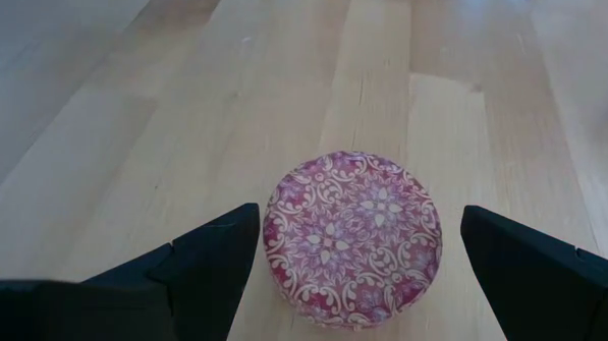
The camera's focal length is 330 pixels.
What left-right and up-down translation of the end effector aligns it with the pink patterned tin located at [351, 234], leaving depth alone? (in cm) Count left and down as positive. (+0.2, +0.6)
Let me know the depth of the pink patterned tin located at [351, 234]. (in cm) 11.1
